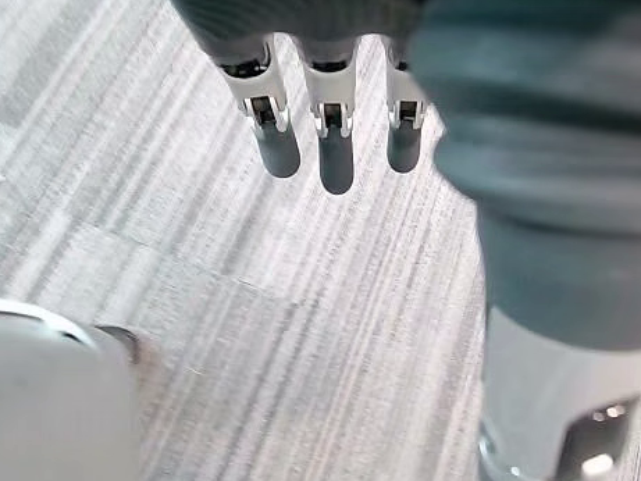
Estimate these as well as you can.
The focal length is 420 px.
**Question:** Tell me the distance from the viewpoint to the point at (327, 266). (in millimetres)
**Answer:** 593

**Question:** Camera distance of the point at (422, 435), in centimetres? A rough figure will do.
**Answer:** 61

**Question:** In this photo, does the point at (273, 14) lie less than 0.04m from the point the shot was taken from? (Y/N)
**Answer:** N

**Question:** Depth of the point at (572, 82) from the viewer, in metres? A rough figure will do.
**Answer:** 0.05

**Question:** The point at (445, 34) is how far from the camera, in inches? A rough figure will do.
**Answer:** 2

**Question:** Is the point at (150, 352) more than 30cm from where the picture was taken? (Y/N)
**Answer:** Y

